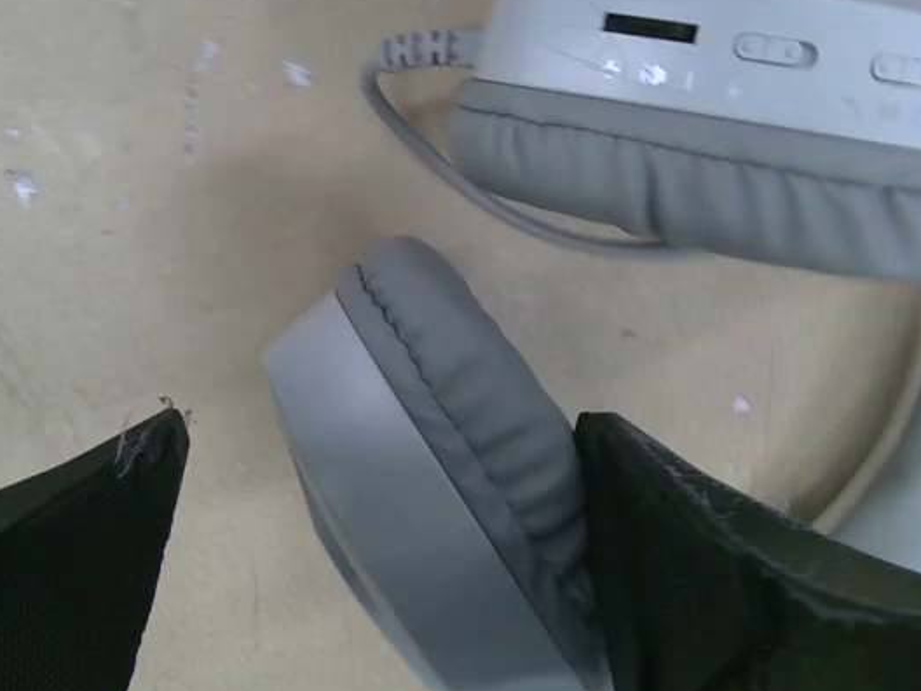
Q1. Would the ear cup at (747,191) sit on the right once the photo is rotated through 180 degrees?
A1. no

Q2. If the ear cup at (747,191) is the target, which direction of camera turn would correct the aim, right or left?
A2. right

